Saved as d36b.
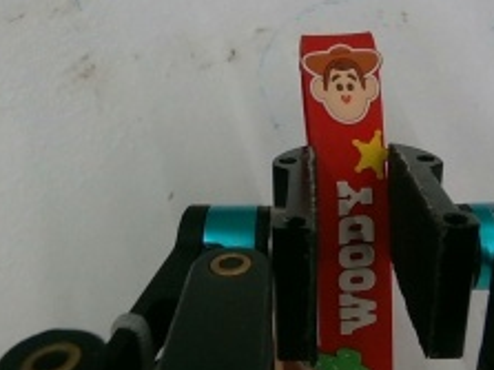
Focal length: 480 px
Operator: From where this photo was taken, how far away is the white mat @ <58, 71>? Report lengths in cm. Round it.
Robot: about 19 centimeters
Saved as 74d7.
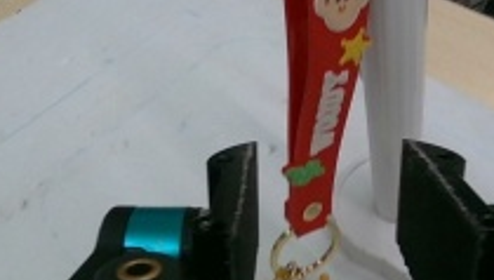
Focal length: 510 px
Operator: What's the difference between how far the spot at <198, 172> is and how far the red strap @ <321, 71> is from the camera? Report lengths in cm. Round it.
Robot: about 14 centimeters
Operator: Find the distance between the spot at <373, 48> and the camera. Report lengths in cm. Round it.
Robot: about 15 centimeters
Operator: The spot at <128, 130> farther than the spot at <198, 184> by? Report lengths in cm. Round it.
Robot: about 4 centimeters
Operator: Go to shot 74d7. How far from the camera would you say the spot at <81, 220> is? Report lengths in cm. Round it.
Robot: about 28 centimeters
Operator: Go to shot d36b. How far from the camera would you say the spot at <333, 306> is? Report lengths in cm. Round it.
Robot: about 10 centimeters
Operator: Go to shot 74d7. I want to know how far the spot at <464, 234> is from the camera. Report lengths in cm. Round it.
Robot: about 8 centimeters
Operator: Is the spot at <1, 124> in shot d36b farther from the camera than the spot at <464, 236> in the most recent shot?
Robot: yes
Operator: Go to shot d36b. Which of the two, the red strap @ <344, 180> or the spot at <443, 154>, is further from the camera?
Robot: the spot at <443, 154>
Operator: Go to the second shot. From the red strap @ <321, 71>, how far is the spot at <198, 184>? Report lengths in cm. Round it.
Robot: about 15 centimeters
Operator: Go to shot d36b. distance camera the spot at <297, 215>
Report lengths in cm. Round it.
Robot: about 8 centimeters
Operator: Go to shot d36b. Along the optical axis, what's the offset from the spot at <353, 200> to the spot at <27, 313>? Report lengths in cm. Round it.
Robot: about 6 centimeters
